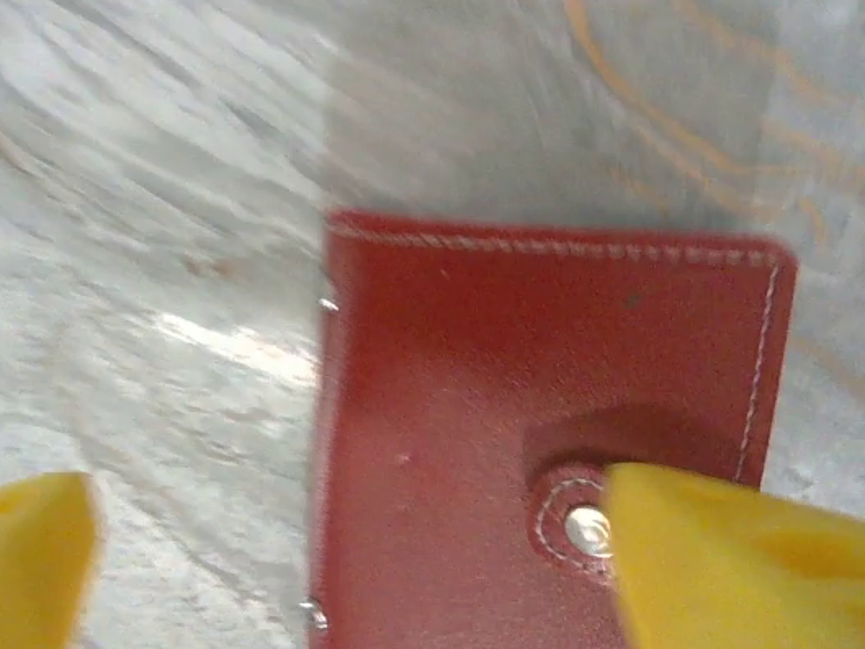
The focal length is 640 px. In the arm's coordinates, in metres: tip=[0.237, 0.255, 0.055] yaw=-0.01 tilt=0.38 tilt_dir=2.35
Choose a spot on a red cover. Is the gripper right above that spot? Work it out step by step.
Red cover: pixel (502, 363)
Where the gripper would land: (399, 400)
Error right in the image ≈ 0.020 m
Error up in the image ≈ 0.010 m
Image right, in the arm's axes = (cos(yaw), sin(yaw)) = (cos(-0.01), sin(-0.01)) = (1.000, -0.010)
Image up, in the arm's axes = (-sin(yaw), cos(yaw)) = (0.010, 1.000)
Move = error right * image right + error up * image up = 0.020 * (1.000, -0.010) + 0.010 * (0.010, 1.000) = (0.020, 0.010) m
Target = tip + move = (0.237, 0.255) + (0.020, 0.010) = (0.257, 0.265) m
Distance to move = sqrt(0.020^2 + 0.010^2) = 0.022 m
Lined up (within 0.02 m)? 0.022 >= 0.02, so no
